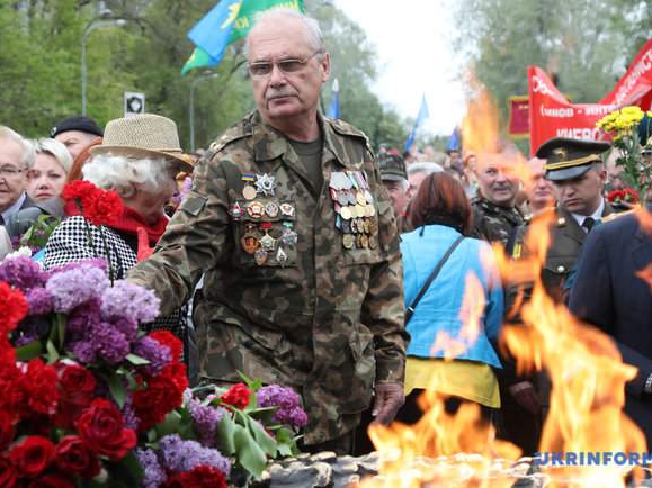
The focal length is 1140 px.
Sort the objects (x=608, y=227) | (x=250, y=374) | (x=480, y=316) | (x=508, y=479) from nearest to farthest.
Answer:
1. (x=508, y=479)
2. (x=250, y=374)
3. (x=608, y=227)
4. (x=480, y=316)

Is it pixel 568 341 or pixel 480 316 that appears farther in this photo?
pixel 480 316

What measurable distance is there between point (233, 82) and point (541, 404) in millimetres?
51756

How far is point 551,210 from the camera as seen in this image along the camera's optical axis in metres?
7.58

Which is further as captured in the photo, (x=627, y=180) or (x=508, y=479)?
(x=627, y=180)

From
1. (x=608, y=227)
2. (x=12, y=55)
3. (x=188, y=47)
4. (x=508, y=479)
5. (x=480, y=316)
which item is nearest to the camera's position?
(x=508, y=479)

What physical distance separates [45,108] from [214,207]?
87.5 ft

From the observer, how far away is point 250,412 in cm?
341

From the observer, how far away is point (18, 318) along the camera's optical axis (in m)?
2.55

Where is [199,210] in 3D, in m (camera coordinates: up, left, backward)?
(0.12, 0.47, -4.24)

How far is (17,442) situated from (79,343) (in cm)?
27

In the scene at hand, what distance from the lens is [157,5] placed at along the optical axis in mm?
50698

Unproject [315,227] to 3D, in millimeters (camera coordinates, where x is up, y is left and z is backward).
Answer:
(65, 40, -4500)

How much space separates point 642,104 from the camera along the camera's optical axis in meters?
12.1

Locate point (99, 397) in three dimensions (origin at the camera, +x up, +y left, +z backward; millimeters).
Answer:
(-362, 534, -2670)

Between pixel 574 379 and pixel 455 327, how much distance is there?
1.38 metres

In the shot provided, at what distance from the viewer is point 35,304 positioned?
267 cm

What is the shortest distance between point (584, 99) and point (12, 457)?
53.3 m

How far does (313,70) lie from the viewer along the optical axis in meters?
4.52

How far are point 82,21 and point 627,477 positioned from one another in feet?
103

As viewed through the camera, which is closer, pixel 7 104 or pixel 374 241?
pixel 374 241

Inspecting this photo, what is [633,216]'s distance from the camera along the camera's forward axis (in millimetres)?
5188

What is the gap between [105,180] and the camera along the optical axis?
4.74 meters
